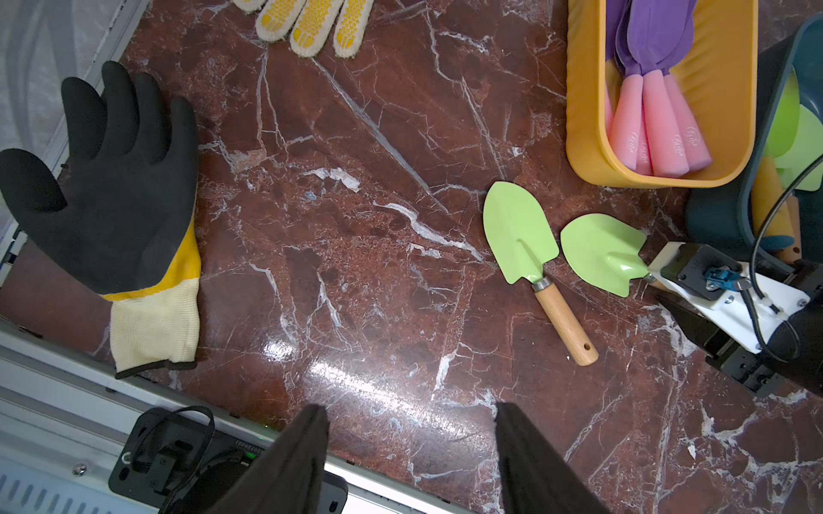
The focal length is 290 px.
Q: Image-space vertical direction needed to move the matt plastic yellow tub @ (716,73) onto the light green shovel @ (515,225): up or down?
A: down
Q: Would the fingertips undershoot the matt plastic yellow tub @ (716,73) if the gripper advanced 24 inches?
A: nope
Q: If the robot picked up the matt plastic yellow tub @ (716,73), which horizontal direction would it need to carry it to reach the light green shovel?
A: left
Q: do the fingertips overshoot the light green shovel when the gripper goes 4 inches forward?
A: nope
